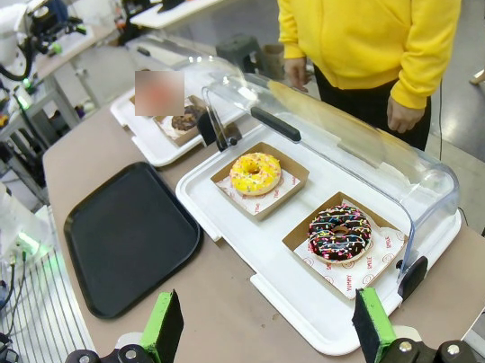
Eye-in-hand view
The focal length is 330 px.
Which direction on screen, down or up, brings the black tray at [130, 234] to the cardboard tray at [289, 164]?
A) up B) down
=> A) up
As the camera sees it, how much left or right, up or down, and forward or back does the yellow donut at [255, 174] need to travel to get to the cardboard tray at [289, 164]?
A) right 60 millimeters, down 20 millimeters, forward 29 millimeters B) left 60 millimeters, up 20 millimeters, forward 29 millimeters C) left 60 millimeters, down 20 millimeters, forward 29 millimeters D) right 60 millimeters, up 20 millimeters, forward 29 millimeters
=> D) right 60 millimeters, up 20 millimeters, forward 29 millimeters
Which way across the photo must the black tray at [130, 234] be dragged so that it reaches the cardboard tray at [289, 164]? Select right or left.
A) right B) left
=> A) right
Is the yellow donut more than 58 millimeters wide?
A) Yes B) No
=> A) Yes
